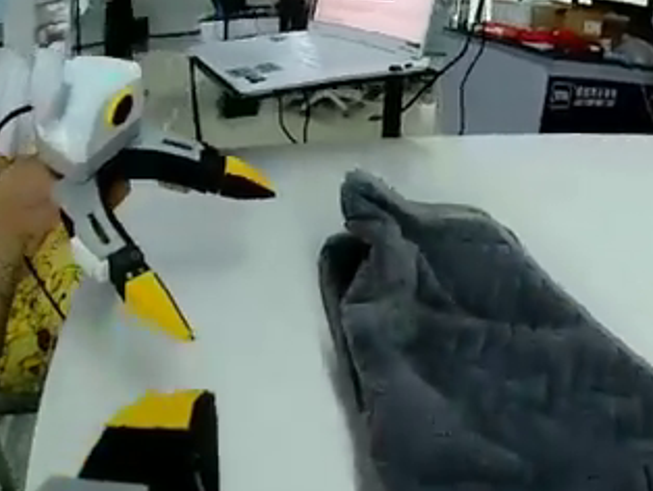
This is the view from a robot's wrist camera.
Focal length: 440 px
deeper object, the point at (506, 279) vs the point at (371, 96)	The point at (371, 96)
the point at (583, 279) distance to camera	13 in
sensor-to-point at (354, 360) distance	10 in
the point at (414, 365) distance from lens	9 in
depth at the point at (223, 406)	10 in
